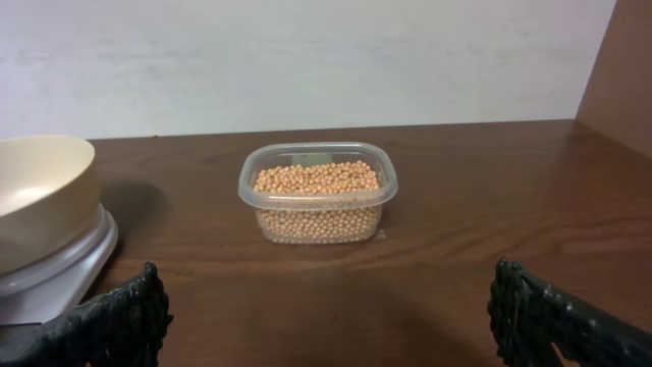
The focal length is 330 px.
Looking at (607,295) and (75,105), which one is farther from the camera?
(75,105)

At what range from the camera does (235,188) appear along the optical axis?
1.461ft

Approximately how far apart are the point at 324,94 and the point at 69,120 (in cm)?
44.2

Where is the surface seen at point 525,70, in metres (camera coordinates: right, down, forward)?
(0.365, -0.200, 0.591)

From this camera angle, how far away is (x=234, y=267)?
323 mm

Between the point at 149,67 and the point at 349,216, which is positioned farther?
the point at 149,67

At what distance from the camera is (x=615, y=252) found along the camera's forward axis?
33.3 centimetres

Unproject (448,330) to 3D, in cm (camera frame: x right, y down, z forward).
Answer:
(10.0, 11.8, 26.0)

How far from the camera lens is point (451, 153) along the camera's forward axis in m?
0.524

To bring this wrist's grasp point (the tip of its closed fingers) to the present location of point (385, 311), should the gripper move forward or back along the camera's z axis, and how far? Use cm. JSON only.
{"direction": "forward", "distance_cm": 18.3}

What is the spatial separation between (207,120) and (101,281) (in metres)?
0.343

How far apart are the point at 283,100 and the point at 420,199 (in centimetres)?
30.1

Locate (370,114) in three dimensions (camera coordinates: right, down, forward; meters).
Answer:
(0.087, -0.123, 0.609)

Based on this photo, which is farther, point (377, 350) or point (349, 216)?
point (349, 216)

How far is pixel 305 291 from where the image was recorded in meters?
0.297

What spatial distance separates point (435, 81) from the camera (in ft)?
1.926

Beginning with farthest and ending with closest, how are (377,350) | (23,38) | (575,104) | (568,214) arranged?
(575,104)
(23,38)
(568,214)
(377,350)

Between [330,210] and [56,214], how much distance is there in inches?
8.98

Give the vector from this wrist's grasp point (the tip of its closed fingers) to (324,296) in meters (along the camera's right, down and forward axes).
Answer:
(0.002, 0.066, 0.197)

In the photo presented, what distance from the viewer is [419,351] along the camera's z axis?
246 mm

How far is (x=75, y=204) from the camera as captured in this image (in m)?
0.283

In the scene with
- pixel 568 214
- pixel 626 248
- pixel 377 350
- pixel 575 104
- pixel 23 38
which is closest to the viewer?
pixel 377 350

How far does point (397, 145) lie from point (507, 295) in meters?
0.484

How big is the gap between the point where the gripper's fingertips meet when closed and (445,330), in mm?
210

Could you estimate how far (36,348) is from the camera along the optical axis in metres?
0.059

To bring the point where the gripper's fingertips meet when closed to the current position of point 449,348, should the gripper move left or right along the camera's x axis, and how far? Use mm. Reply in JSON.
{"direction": "right", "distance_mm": 96}

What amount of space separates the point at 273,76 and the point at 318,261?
0.354 metres
